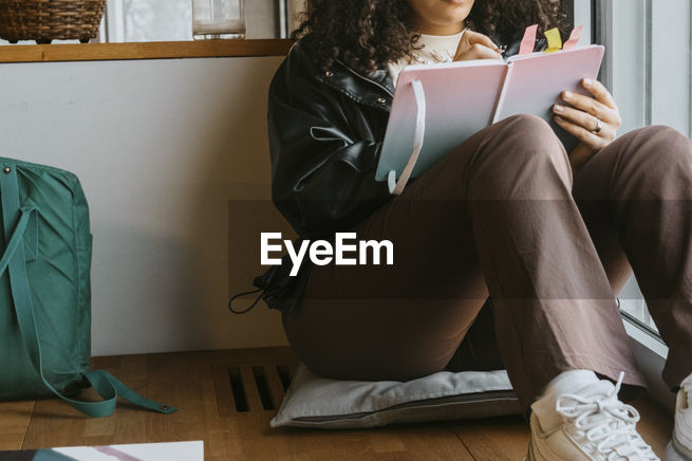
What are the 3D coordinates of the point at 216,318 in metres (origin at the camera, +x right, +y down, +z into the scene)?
(-0.23, 0.16, 2.08)

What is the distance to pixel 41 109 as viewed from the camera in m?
1.99

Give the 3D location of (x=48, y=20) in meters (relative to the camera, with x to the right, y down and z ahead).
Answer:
(-0.49, -0.35, 1.97)

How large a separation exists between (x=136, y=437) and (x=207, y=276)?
1.68 feet

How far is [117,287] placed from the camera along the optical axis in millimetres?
2047

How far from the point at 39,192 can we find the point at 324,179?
47cm

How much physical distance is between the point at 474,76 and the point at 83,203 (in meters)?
0.75

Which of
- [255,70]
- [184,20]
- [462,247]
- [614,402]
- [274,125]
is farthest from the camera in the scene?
[184,20]

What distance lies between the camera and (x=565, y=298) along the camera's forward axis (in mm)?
1238

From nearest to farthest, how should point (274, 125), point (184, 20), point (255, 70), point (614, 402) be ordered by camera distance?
point (614, 402) → point (274, 125) → point (255, 70) → point (184, 20)

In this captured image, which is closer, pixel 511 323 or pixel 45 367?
pixel 511 323

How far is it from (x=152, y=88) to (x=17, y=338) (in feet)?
1.67

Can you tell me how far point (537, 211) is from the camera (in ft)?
4.15

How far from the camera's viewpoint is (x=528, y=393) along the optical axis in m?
1.26

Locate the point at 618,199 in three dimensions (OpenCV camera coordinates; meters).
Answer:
(0.33, -0.04, 1.40)

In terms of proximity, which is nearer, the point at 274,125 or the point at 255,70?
the point at 274,125

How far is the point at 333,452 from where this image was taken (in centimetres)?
151

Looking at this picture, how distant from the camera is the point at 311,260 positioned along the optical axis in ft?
5.36

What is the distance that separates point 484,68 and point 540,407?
0.41 m

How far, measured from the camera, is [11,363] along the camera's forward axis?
172 centimetres

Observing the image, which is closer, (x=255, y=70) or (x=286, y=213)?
(x=286, y=213)

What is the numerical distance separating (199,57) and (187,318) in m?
0.45

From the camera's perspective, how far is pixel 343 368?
1631mm
